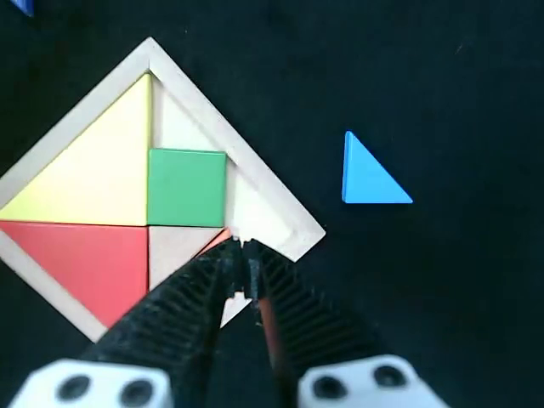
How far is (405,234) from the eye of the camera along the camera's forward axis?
20.1cm

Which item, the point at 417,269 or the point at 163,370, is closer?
the point at 163,370

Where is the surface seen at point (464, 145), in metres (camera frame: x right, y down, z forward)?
(0.100, -0.027, 0.196)

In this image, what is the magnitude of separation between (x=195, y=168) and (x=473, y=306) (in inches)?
6.58

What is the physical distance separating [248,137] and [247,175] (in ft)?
0.060

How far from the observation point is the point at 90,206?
0.594 feet

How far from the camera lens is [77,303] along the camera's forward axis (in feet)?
0.611

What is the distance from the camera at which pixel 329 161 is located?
7.51 inches

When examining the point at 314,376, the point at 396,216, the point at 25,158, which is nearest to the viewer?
the point at 314,376

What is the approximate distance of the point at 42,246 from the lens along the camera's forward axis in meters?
0.179

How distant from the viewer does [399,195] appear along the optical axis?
190mm

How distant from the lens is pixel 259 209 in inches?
7.44

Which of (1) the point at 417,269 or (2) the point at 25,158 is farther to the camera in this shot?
(1) the point at 417,269

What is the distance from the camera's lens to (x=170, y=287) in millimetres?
105

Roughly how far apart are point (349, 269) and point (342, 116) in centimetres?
7.9

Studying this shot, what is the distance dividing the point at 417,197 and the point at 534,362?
0.125 m

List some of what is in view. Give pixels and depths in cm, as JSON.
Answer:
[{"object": "blue triangle", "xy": [367, 178], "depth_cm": 18.6}]

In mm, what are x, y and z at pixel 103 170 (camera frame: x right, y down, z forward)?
(-76, -13, 179)
